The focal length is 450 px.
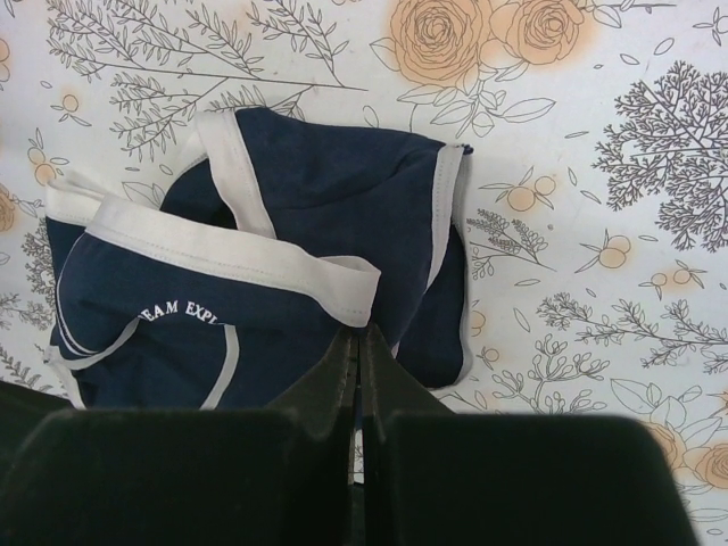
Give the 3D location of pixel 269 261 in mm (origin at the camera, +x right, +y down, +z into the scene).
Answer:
(-31, -5, 144)

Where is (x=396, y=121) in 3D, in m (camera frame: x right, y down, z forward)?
(0.014, -0.068, 0.193)

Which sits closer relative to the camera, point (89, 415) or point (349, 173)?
point (89, 415)

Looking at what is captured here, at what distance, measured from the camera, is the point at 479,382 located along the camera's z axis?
22.3 cm

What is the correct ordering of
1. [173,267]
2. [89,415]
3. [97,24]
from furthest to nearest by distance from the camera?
[97,24], [173,267], [89,415]

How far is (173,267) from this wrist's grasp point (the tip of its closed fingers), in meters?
0.067

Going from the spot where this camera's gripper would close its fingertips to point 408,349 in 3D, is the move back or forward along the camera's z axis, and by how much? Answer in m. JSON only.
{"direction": "forward", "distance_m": 0.061}

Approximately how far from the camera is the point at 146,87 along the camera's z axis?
208 mm

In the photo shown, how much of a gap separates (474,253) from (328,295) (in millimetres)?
96

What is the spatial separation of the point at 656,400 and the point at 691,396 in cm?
1.4

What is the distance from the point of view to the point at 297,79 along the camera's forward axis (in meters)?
0.195

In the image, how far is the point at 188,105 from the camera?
0.207 meters

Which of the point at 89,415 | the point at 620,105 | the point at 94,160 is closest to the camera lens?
the point at 89,415

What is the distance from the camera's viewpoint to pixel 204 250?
15.0 centimetres

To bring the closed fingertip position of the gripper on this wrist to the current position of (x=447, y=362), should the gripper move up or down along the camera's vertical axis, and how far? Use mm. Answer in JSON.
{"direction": "down", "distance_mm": 22}

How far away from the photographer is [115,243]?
0.515 feet

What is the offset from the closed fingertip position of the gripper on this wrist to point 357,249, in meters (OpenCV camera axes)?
(-0.001, -0.030, 0.015)

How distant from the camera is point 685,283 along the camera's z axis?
192 mm

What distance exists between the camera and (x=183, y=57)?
201 mm

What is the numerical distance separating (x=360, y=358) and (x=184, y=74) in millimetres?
166

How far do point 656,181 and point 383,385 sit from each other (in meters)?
0.159

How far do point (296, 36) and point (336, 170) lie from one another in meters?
0.063

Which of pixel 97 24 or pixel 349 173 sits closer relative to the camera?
pixel 349 173

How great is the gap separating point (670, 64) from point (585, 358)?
0.127 metres

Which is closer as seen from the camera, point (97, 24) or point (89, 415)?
point (89, 415)

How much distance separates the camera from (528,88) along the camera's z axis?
18.0 centimetres

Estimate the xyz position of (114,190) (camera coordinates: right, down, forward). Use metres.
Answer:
(-0.128, -0.045, 0.227)
